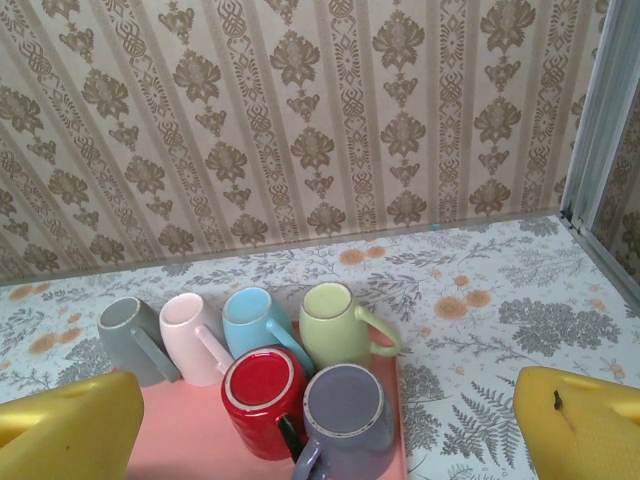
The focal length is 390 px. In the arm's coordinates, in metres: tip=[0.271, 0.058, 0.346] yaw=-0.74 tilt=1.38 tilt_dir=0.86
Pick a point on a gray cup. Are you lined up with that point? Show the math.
Gray cup: at (130, 335)
Going straight down, the gripper lands: below the picture
Error right in the picture: about -0.271 m
Error up in the picture: about 0.249 m
Picture right, in the arm's axes = (cos(yaw), sin(yaw)) = (cos(-0.74), sin(-0.74)) = (0.738, -0.674)
Picture up, in the arm's axes = (-sin(yaw), cos(yaw)) = (0.674, 0.738)
Move = error right * picture right + error up * picture up = -0.271 * (0.738, -0.674) + 0.249 * (0.674, 0.738) = (-0.032, 0.366) m
Target = tip + move = (0.271, 0.058) + (-0.032, 0.366) = (0.239, 0.424) m
Length of the move = sqrt((-0.032)^2 + 0.366^2) = 0.367 m
Lined up (within 0.02 m)? 0.367 >= 0.02, so no
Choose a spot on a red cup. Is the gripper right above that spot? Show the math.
Red cup: at (262, 394)
Going straight down, the gripper lands: below the picture
Error right in the picture: about -0.103 m
Error up in the picture: about 0.159 m
Picture right, in the arm's axes = (cos(yaw), sin(yaw)) = (cos(-0.74), sin(-0.74)) = (0.738, -0.674)
Picture up, in the arm's axes = (-sin(yaw), cos(yaw)) = (0.674, 0.738)
Move = error right * picture right + error up * picture up = -0.103 * (0.738, -0.674) + 0.159 * (0.674, 0.738) = (0.031, 0.187) m
Target = tip + move = (0.271, 0.058) + (0.031, 0.187) = (0.302, 0.245) m
Length of the move = sqrt(0.031^2 + 0.187^2) = 0.190 m
Lined up (within 0.02 m)? 0.190 >= 0.02, so no
